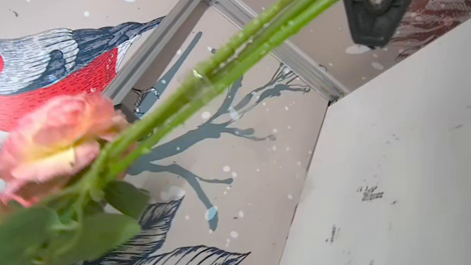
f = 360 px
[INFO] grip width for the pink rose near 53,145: 44 mm.
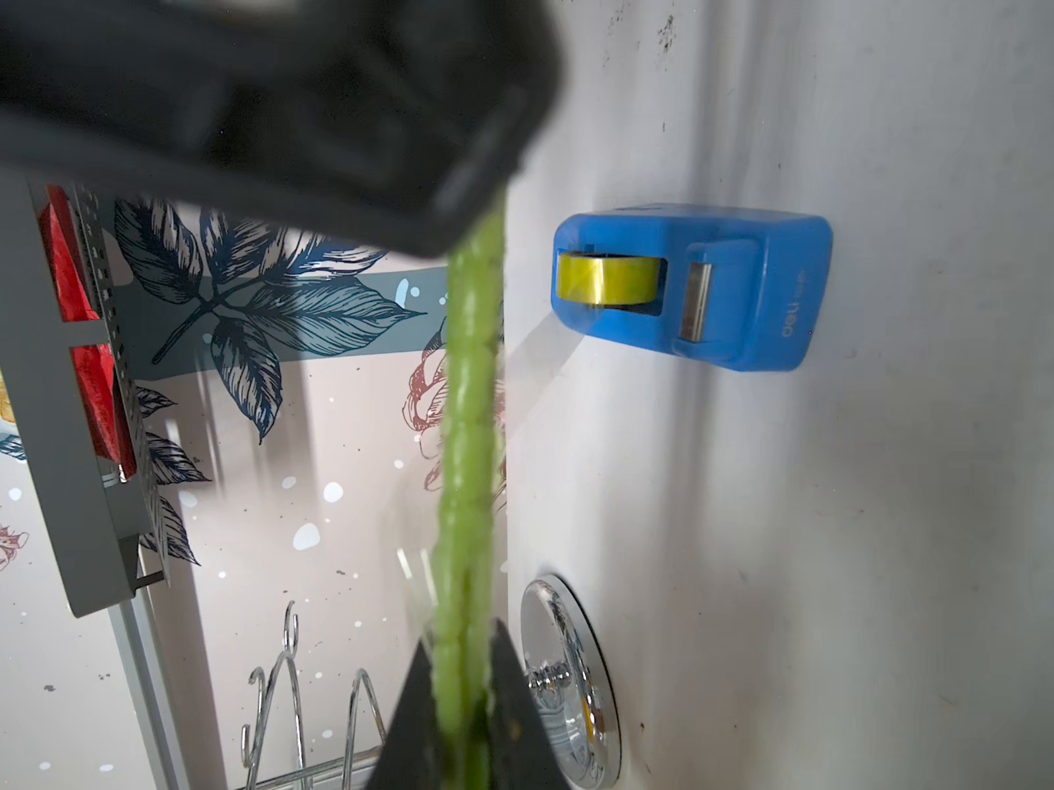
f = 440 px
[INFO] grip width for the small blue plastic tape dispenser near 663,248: 57 mm.
